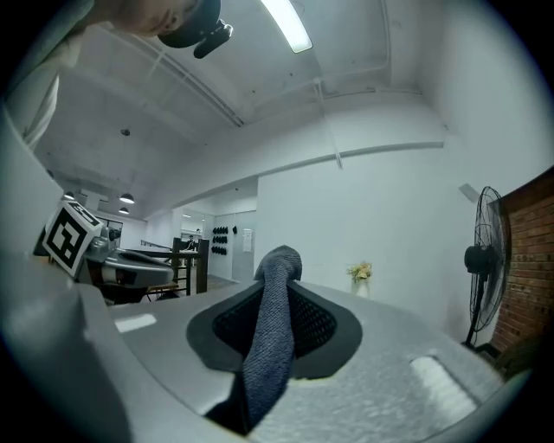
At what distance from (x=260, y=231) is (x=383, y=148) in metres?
1.588

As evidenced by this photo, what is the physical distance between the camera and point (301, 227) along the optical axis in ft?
4.200

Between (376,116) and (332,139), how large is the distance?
621 millimetres

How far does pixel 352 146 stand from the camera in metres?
1.120

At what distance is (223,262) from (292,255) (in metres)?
4.926

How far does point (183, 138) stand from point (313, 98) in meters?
2.916

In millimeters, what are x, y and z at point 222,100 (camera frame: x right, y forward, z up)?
(-872, 1607, 1902)

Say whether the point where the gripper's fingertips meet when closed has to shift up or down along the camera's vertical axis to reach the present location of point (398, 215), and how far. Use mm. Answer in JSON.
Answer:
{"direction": "up", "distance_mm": 72}

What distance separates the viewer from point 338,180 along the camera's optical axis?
1.187 meters

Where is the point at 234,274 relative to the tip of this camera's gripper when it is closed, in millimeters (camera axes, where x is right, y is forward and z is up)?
(-1412, 3943, -1837)

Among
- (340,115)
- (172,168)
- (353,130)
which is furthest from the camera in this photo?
(172,168)

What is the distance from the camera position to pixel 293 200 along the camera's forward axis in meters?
1.379

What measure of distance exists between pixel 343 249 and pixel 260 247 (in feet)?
2.830

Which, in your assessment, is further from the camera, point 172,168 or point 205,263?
point 172,168

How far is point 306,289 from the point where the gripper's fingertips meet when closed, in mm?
38

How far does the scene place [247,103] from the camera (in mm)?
1669

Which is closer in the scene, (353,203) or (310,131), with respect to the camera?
(353,203)

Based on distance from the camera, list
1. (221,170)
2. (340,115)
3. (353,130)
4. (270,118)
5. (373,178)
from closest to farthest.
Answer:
1. (373,178)
2. (353,130)
3. (340,115)
4. (270,118)
5. (221,170)

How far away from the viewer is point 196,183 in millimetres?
2467

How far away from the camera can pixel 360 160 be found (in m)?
1.112

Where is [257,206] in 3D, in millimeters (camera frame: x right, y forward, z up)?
(-238, 1598, 145)

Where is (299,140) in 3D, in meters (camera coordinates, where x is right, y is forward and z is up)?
(0.282, 1.447, 0.945)

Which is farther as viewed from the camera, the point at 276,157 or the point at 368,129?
the point at 276,157

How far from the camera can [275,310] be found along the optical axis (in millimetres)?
80

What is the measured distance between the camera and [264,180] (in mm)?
1631

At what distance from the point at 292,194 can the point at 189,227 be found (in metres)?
4.508

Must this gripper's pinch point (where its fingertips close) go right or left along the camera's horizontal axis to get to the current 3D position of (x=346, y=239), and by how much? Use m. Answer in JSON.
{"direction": "right", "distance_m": 0.619}
